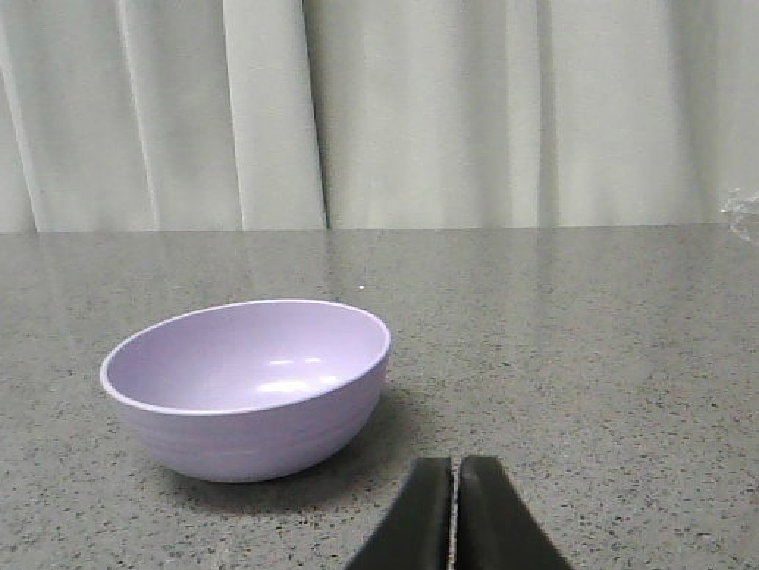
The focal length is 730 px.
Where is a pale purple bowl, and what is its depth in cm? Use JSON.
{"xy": [238, 392], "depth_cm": 39.5}
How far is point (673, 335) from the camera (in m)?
0.51
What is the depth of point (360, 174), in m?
0.81
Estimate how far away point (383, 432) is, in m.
0.39
